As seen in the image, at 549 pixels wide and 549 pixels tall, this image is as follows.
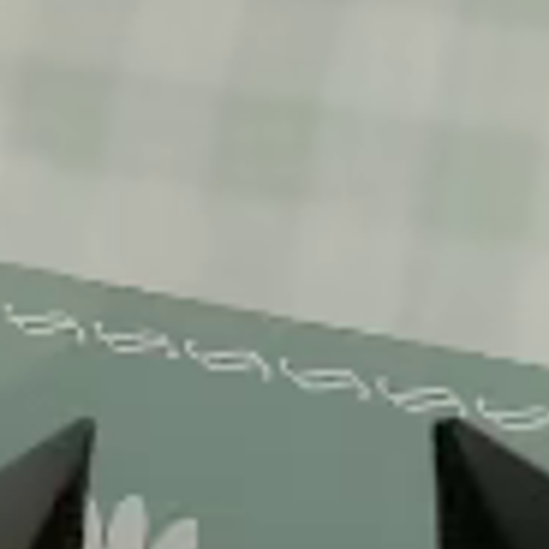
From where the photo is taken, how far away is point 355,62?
0.50 m

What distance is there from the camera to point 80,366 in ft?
1.66

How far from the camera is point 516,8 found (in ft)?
1.63

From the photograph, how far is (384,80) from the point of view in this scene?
50.1 cm

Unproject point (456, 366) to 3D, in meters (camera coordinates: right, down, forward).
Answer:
(0.064, 0.032, 0.483)

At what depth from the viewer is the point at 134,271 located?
0.51 metres

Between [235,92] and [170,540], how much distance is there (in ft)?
0.54

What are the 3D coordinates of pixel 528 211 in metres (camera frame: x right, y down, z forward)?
(0.090, -0.022, 0.486)

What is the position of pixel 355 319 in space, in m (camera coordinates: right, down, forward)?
(0.029, 0.016, 0.492)

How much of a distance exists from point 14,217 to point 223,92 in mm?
93

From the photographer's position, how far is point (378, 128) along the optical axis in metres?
0.50

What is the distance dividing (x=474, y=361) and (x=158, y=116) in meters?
0.15

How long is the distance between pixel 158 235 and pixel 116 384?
5.7 centimetres

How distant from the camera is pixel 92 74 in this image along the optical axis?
52.0 cm

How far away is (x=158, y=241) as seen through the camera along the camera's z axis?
0.51 m

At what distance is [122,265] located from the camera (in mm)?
509

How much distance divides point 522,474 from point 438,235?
32.0 centimetres

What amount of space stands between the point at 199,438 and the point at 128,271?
2.65 inches
